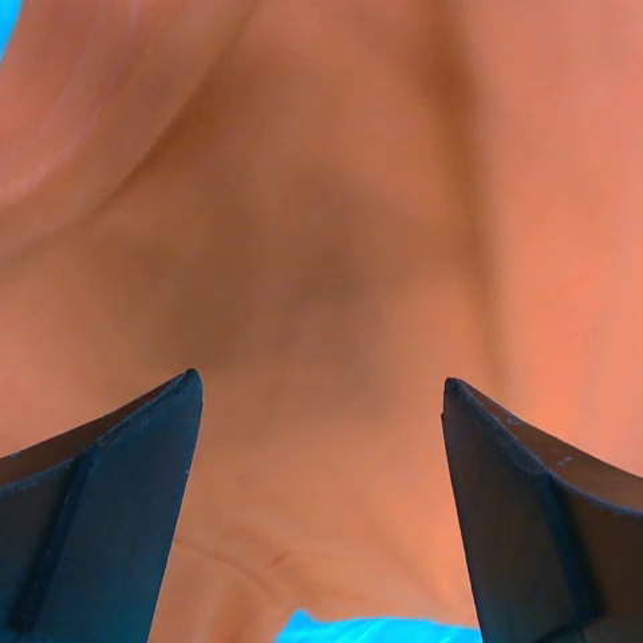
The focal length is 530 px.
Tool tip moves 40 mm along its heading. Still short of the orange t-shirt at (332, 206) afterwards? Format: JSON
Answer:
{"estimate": true}
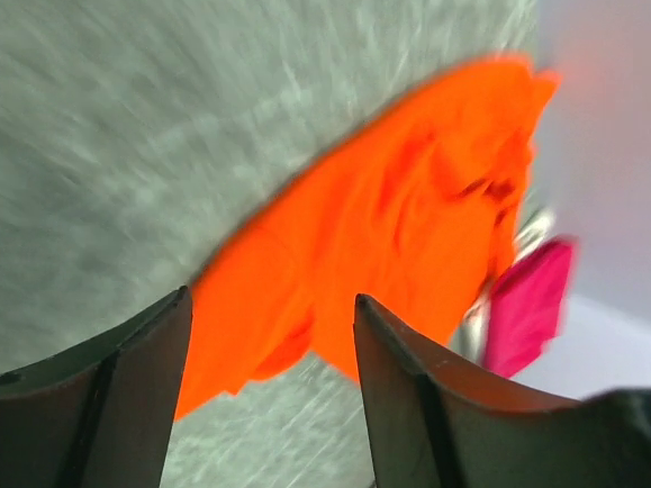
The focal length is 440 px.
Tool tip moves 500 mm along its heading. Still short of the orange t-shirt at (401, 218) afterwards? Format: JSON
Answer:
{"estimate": false}
